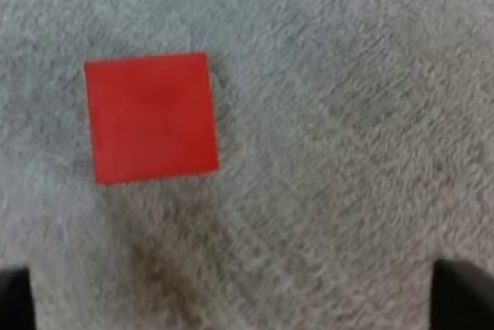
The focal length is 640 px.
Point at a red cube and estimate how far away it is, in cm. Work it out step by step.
Position in the image: (151, 118)
Opposite edges: (90, 123), (213, 111)
Apparent size = √((213 - 90)² + (123 - 111)²) = 124 px
Physical size ≈ 3.7 cm
Distance from the camera = focal length · physical size / apparent size = 640 · 3.7 / 124 = 19.1 cm
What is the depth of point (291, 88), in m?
0.224
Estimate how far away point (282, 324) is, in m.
0.218
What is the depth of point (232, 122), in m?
0.222
